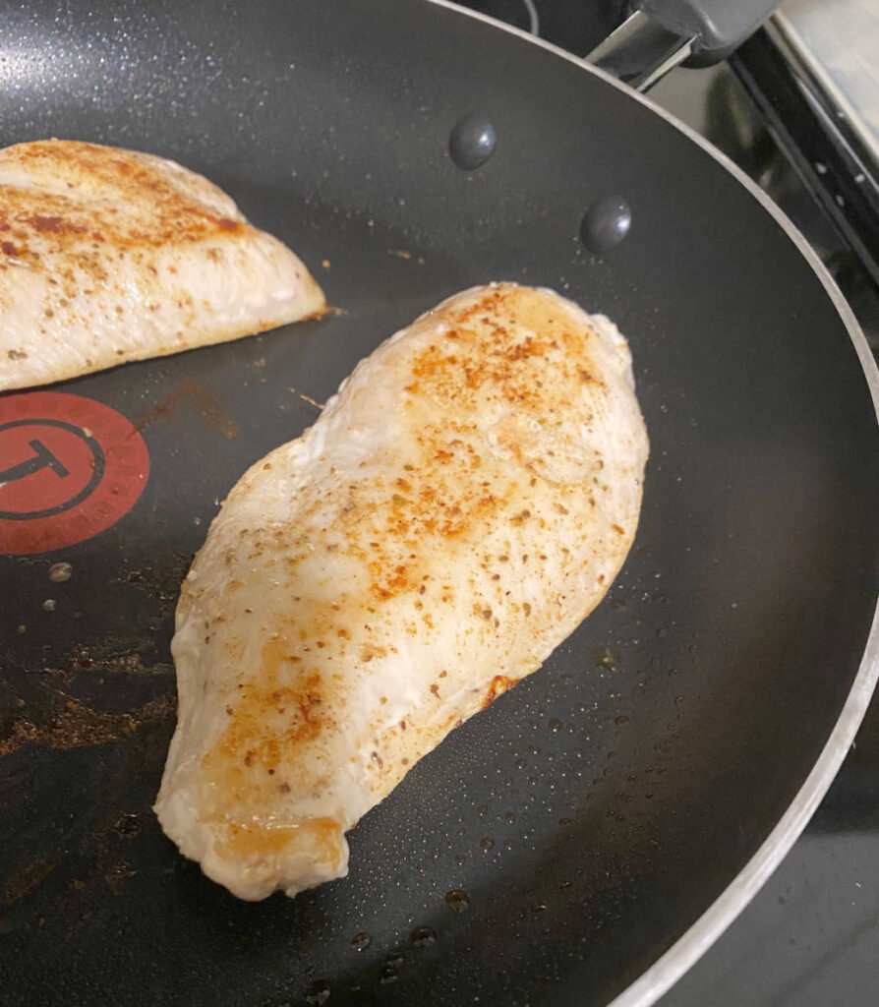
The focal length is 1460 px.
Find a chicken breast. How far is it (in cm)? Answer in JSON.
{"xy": [398, 575], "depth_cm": 33.1}
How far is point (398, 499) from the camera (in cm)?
34.3
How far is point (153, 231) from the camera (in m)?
0.39
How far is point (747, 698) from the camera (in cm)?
35.0
